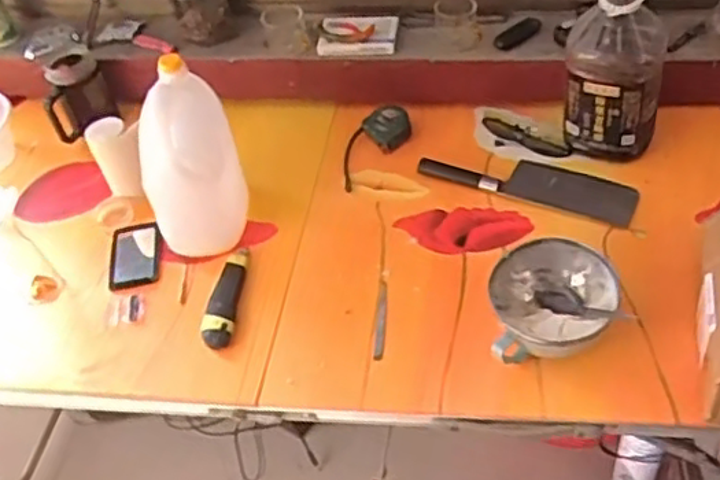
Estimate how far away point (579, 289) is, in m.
0.88
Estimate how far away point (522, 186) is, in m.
1.12
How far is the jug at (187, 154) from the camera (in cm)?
103.7
